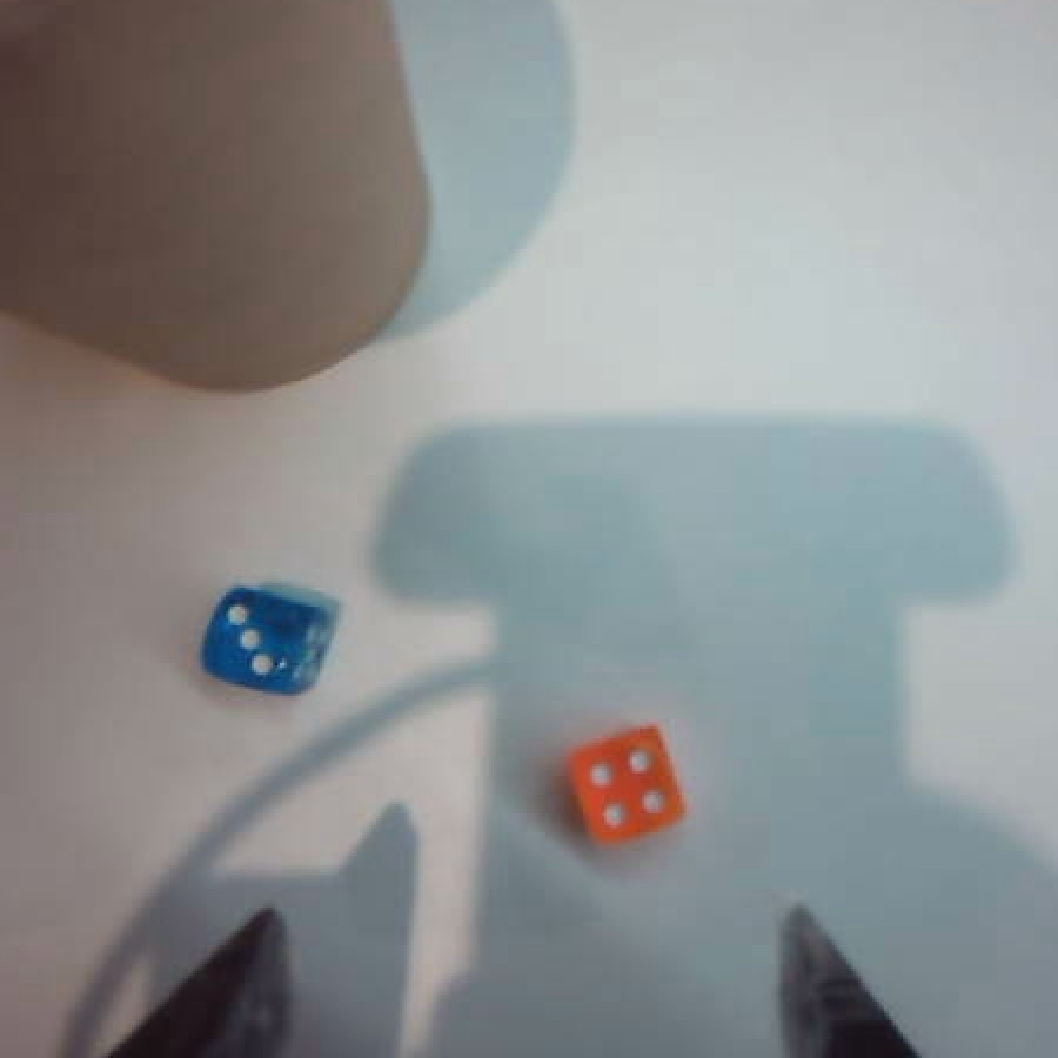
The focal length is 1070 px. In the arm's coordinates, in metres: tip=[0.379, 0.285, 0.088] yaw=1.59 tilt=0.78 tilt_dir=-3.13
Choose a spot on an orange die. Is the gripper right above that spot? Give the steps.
Orange die: pixel (626, 786)
Where the gripper would land: (567, 855)
Offset right in the picture ≈ 0.008 m
Offset up in the picture ≈ 0.010 m
Picture right, in the arm's axes = (cos(yaw), sin(yaw)) = (cos(1.59), sin(1.59)) = (-0.019, 1.000)
Picture up, in the arm's axes = (-sin(yaw), cos(yaw)) = (-1.000, -0.019)
Move = offset right × picture right + offset up × picture up = 0.008 × (-0.019, 1.000) + 0.010 × (-1.000, -0.019) = (-0.010, 0.008) m
New position = tip + move = (0.379, 0.285) + (-0.010, 0.008) = (0.369, 0.293) m
Length of the move = √((-0.010)² + 0.008²) = 0.013 m
Lined up (within 0.02 m)? 0.013 < 0.02, so yes
